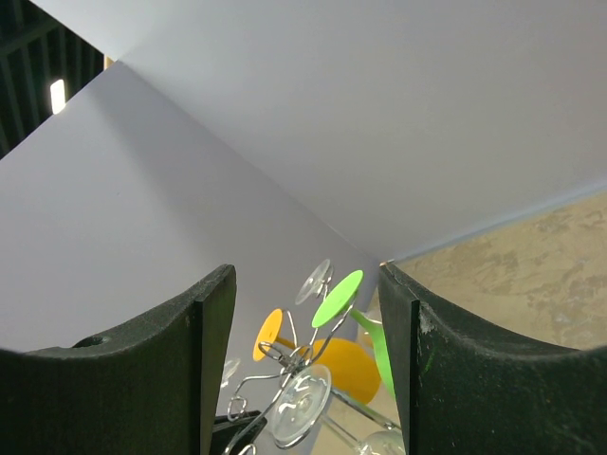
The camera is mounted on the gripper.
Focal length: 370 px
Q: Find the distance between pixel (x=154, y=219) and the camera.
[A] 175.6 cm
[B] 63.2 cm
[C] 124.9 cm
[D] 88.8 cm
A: D
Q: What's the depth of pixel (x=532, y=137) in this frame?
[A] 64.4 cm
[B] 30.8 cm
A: A
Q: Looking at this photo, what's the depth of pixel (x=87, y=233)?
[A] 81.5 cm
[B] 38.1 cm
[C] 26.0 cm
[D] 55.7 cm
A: A
